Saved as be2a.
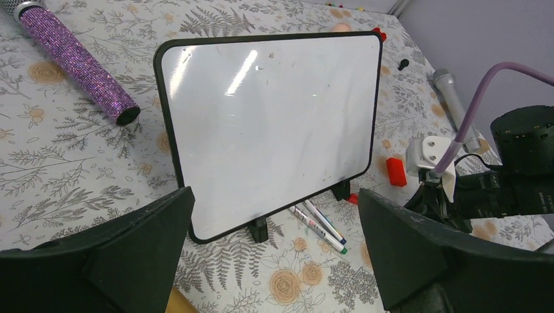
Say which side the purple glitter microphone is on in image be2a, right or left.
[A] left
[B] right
A
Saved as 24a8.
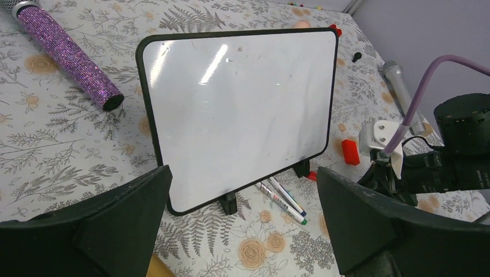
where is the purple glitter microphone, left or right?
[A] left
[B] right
A
